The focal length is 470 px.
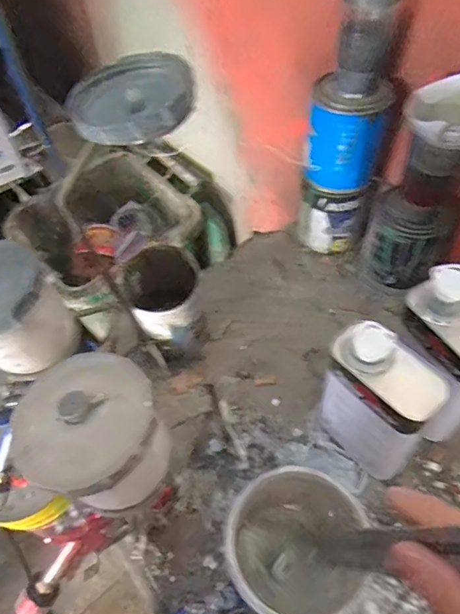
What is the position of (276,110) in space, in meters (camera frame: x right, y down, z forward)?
(0.091, -0.382, 0.905)

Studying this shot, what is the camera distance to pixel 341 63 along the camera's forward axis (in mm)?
587

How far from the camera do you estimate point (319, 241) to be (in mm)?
768

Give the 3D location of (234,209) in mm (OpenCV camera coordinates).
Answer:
(11, -236, 1128)

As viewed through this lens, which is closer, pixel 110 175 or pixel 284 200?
pixel 284 200

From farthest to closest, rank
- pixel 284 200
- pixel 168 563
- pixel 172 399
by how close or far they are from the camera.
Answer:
1. pixel 284 200
2. pixel 172 399
3. pixel 168 563

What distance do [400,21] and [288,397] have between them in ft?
1.579

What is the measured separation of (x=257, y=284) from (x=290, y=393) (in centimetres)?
19.7

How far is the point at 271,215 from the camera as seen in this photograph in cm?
109.4

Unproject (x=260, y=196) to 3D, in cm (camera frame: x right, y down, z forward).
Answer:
(7.1, -25.5, 107.3)

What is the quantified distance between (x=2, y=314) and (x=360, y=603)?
45.9cm

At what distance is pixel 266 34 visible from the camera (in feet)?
2.651

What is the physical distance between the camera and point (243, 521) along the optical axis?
0.404 m

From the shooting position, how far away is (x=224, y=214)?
1.186 meters

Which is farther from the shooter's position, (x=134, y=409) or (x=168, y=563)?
(x=168, y=563)

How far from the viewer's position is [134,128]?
0.355m

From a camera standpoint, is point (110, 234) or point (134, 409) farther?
point (110, 234)

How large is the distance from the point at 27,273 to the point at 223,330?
14.15 inches

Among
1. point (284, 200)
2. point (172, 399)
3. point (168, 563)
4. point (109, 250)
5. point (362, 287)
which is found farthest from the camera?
point (109, 250)

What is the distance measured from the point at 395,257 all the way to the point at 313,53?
38.6cm

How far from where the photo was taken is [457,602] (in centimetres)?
17.1

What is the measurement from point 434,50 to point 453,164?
0.191 metres

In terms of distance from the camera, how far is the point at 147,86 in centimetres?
38.6
